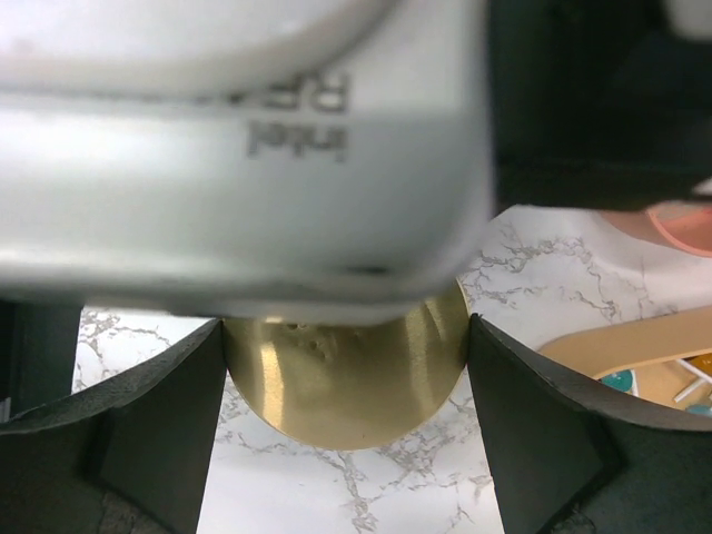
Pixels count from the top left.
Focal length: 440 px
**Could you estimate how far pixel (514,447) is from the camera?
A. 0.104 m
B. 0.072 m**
A. 0.104 m

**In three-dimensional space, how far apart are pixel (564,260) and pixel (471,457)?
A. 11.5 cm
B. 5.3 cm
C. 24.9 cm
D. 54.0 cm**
A. 11.5 cm

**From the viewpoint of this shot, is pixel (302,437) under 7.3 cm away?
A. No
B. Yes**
A. No

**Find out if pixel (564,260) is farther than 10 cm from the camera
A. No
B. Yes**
B. Yes

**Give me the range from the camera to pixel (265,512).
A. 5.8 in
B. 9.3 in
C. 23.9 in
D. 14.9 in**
B. 9.3 in

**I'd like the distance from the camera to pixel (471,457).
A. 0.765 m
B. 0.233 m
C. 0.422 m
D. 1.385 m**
B. 0.233 m

